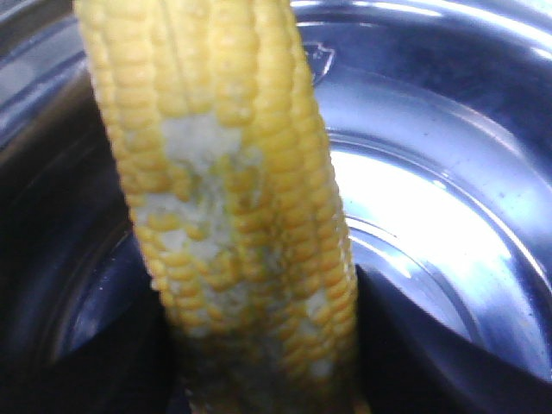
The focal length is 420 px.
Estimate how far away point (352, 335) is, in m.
0.101
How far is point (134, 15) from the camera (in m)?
0.078
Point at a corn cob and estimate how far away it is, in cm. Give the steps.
Position in the image: (213, 122)
Edge pixels: (134, 227), (333, 174)
Size in pixels = sqrt((333 - 134)**2 + (227 - 174)**2) = 206 px
Real size ~ 4.4 cm
Depth = focal length * real size / size in pixels = 420 * 4.4 / 206 = 9.0 cm
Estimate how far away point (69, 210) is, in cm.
13.7
